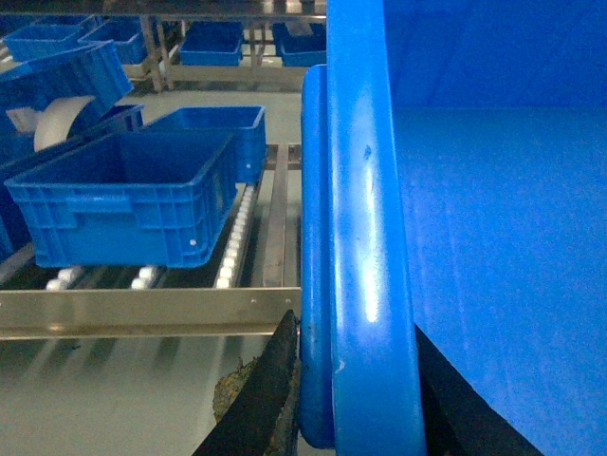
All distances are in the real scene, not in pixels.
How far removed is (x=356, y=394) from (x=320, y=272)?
0.090ft

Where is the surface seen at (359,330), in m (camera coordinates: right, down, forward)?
(0.009, 0.018, 0.073)

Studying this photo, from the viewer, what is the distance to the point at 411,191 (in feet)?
0.87

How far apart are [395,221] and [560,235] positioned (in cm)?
23.0

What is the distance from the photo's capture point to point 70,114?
3.079 feet

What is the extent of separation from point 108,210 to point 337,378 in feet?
2.25

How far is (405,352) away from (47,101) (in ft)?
4.01

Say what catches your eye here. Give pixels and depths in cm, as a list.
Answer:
- blue box [134, 194]: 64.7 cm

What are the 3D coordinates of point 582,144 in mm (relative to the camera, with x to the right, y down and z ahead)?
(197, -67, 280)

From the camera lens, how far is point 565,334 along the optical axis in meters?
0.23

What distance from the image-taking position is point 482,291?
9.47 inches

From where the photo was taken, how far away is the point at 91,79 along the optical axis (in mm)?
1128

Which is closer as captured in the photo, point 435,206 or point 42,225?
point 435,206

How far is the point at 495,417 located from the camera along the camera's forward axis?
6.3cm

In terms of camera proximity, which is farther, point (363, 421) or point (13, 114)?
point (13, 114)

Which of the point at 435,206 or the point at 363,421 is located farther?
the point at 435,206

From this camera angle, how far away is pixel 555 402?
216 mm

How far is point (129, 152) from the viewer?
100.2cm
